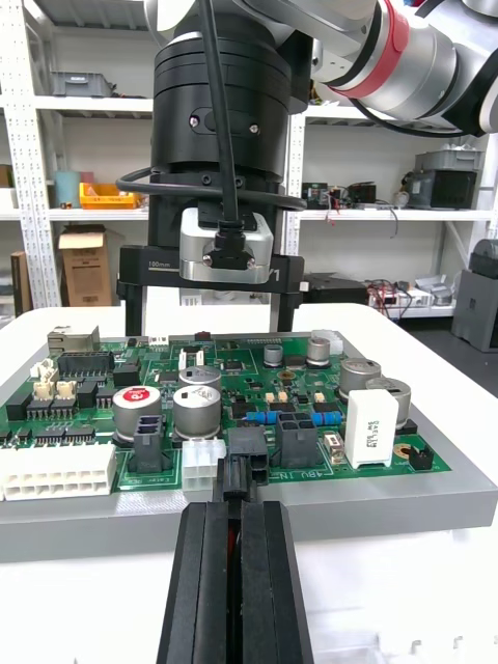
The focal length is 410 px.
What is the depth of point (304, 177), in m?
2.695
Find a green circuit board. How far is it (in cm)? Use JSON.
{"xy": [251, 379], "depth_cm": 21.0}
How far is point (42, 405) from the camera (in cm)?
17.7
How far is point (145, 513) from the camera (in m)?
0.124
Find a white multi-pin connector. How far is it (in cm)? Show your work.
Pixel: (28, 473)
Edge pixels: (56, 447), (59, 497)
Apparent span = √((59 - 56)² + (497 - 447)²) = 50 px
Real span ≈ 1.6 cm
Distance = focal length · real span / apparent span = 410 · 1.6 / 50 = 13.1 cm
